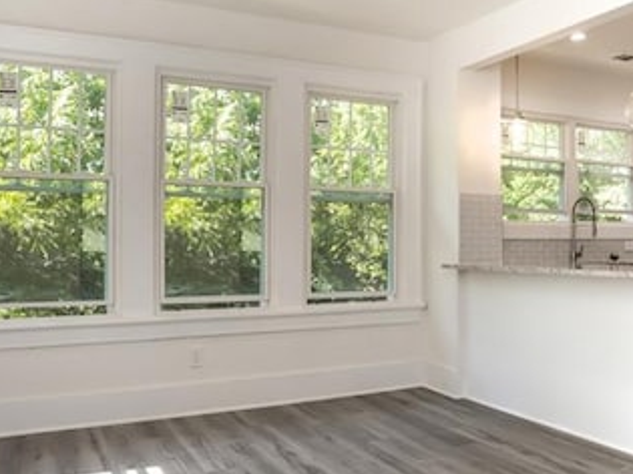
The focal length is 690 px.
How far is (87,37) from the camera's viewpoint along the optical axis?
4458 mm

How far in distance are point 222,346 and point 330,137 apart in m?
1.72

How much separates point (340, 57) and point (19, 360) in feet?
9.74

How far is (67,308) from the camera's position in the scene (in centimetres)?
442

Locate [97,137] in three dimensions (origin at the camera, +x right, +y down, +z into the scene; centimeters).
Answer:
(-136, -62, 452)

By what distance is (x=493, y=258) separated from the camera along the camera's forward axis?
527cm

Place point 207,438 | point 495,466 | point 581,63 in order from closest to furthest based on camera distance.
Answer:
point 495,466
point 207,438
point 581,63

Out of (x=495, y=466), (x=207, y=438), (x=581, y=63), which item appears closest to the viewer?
(x=495, y=466)

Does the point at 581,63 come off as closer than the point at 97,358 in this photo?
No

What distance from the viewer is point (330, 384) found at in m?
5.05

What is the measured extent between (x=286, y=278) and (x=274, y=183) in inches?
26.4

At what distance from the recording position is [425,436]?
398 centimetres

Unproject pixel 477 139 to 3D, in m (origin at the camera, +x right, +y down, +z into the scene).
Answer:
(1.22, -0.74, 5.17)

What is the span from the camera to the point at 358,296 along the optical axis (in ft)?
17.2

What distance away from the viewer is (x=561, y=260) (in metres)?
6.10

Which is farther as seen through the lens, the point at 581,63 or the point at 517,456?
the point at 581,63

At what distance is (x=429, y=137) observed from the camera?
17.8 feet

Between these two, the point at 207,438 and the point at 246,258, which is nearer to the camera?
the point at 207,438

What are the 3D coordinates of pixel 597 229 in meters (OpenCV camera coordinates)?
(2.67, -0.07, 6.34)

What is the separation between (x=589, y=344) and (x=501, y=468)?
0.99 metres

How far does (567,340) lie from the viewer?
404 centimetres

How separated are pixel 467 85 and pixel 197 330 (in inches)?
104

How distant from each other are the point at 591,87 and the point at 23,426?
5476 millimetres
